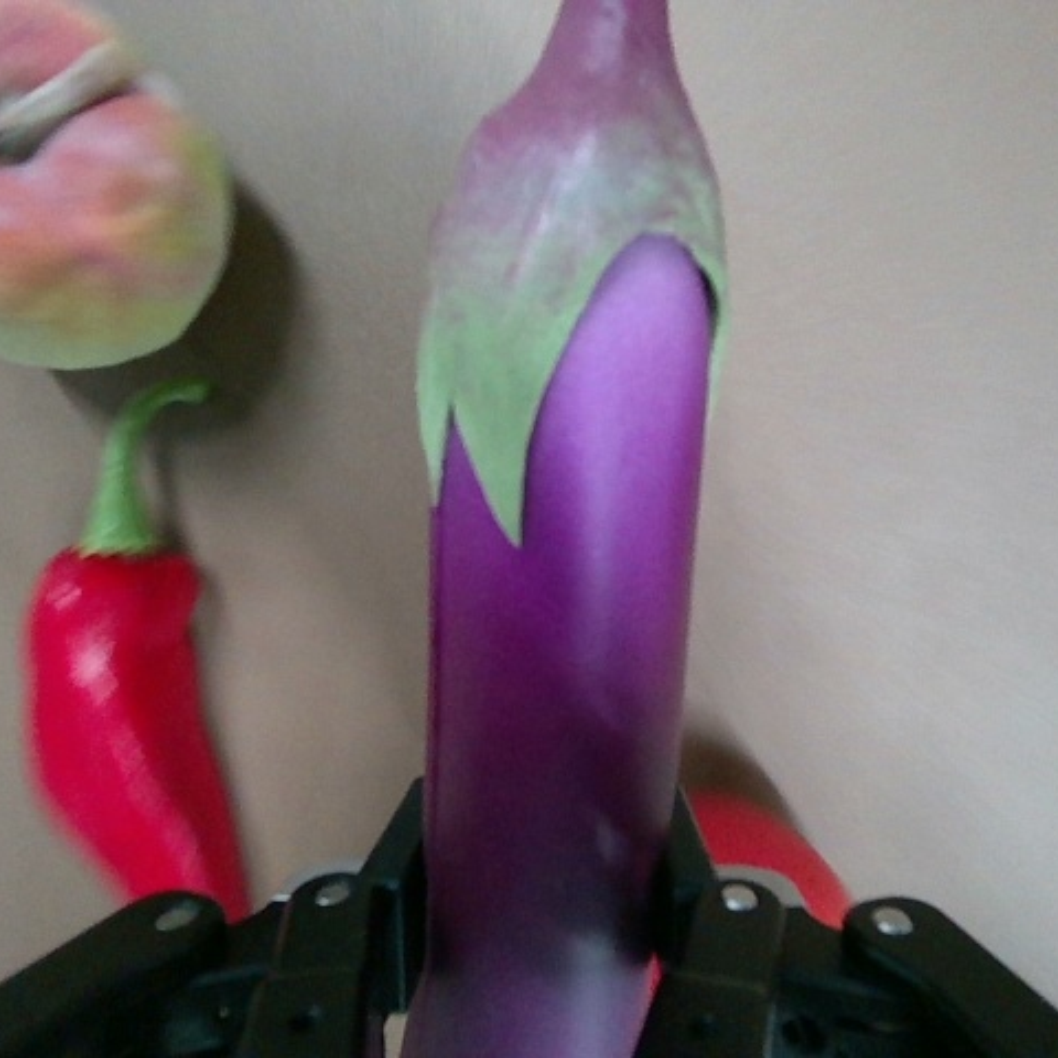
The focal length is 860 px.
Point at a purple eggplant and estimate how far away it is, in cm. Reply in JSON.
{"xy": [567, 351], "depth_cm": 9.0}
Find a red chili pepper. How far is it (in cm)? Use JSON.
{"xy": [126, 770], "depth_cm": 20.9}
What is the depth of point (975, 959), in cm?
10.3
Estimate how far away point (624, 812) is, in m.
0.11
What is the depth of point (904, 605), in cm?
21.7
